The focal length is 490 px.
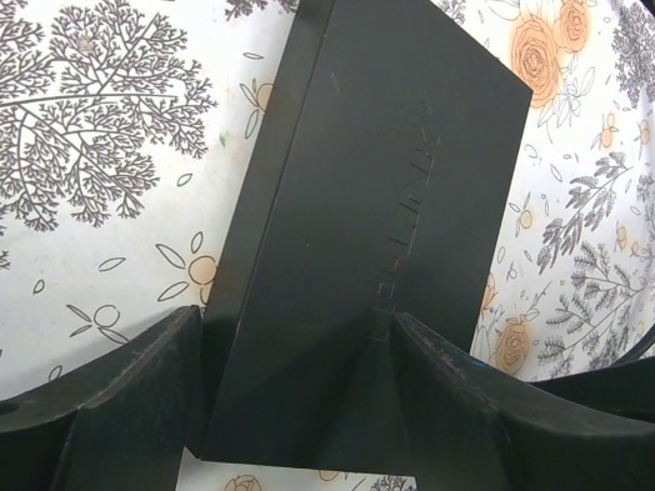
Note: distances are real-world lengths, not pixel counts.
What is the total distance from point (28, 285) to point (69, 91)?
53 mm

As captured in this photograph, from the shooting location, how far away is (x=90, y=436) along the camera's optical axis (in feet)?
0.229

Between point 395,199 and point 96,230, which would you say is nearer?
point 96,230

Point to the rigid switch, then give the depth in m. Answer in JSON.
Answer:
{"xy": [373, 209], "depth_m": 0.156}

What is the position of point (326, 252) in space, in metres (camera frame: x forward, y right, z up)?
(0.147, 0.000, -0.002)

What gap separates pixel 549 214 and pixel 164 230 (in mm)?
201

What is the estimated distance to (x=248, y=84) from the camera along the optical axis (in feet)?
0.519

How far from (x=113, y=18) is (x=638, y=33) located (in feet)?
1.007

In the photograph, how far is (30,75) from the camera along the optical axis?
0.402ft

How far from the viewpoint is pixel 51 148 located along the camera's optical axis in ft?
0.413

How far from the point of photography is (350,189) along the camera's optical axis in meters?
0.151

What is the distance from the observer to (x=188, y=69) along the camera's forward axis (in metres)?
0.147

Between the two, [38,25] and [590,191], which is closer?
[38,25]

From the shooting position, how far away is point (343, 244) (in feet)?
0.492

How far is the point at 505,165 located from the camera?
192 mm

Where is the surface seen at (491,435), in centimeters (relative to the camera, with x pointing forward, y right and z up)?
(7.1, 2.4, -2.8)

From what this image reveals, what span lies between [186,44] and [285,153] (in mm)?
46

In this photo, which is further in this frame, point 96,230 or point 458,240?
point 458,240
